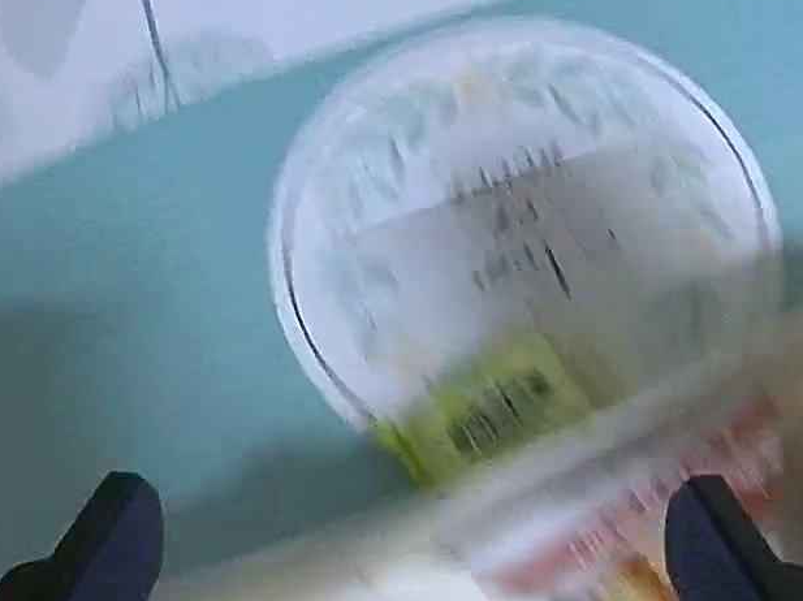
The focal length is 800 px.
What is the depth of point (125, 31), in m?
0.373
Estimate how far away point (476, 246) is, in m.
0.310
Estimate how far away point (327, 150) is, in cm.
33.3
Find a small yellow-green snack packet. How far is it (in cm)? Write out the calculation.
Position in the image: (513, 392)
Edges: (406, 465), (563, 365)
Apparent size = sqrt((563 - 406)^2 + (465 - 365)^2) = 186 px
True size: about 6.7 cm
Distance = focal length * true size / apparent size = 800 * 6.7 / 186 = 28.8 cm
